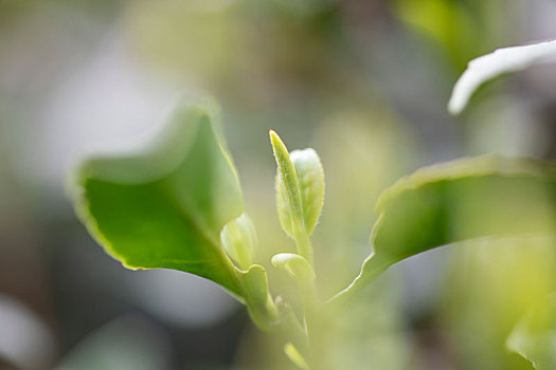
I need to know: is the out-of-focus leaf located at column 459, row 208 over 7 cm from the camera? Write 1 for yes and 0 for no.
1
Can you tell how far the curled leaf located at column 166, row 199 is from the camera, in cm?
I'd estimate 11.8 cm.
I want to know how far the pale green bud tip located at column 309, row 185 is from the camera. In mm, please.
I'd estimate 121 mm.
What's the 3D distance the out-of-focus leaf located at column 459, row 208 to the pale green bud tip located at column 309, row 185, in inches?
Around 0.8 in.
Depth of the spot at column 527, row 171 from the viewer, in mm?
It's about 113 mm away.
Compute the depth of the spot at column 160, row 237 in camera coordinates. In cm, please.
11.9 cm from the camera.
